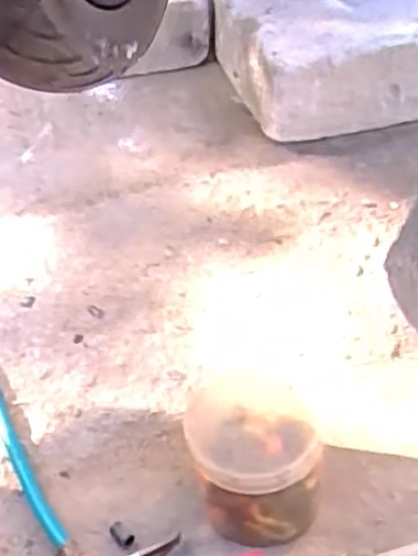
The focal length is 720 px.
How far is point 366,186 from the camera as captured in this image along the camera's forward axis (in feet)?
2.282

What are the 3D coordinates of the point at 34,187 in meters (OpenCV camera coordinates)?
(-0.171, -0.089, 0.702)

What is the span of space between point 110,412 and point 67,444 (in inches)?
1.51

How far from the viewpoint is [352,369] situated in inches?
21.98

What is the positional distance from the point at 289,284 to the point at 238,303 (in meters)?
0.049

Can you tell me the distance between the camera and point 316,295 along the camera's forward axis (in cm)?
59.8

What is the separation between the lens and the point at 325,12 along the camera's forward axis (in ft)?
2.430

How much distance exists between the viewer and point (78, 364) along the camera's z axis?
558mm

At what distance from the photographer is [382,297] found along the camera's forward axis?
59.7 centimetres

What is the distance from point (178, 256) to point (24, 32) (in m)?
0.306

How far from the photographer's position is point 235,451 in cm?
42.7

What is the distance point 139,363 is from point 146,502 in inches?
4.40

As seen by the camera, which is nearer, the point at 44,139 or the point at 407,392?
the point at 407,392

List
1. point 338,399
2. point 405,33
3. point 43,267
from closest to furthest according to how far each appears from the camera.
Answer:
point 338,399 < point 43,267 < point 405,33

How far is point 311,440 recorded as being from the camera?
0.430 meters

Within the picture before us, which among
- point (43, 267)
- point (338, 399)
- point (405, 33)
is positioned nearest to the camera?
point (338, 399)

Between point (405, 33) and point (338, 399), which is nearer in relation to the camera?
point (338, 399)

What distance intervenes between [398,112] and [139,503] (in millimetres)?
475

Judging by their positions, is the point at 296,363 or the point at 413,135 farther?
the point at 413,135

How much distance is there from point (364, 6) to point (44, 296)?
0.460m

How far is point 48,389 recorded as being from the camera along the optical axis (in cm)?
54.2

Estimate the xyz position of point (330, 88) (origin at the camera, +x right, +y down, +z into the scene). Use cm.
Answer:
(11.8, -18.4, 70.1)

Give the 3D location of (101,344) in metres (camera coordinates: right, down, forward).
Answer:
(-0.085, 0.053, 0.570)
